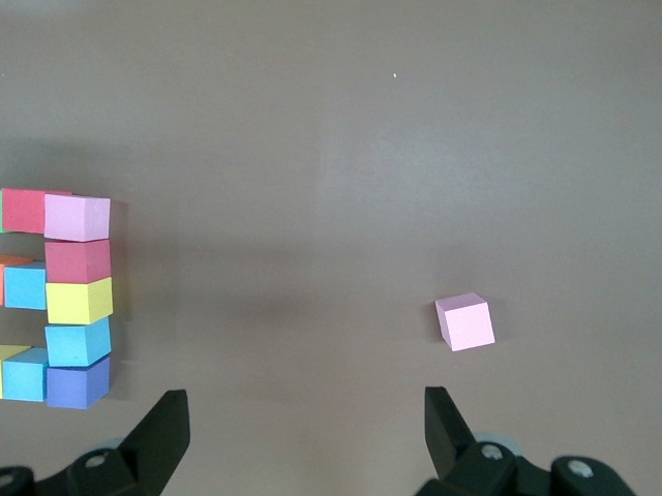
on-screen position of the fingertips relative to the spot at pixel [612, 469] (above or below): above
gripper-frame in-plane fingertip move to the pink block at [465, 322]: 19.9cm right / 8.8cm down
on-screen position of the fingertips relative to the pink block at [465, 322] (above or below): below
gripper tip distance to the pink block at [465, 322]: 44.1cm
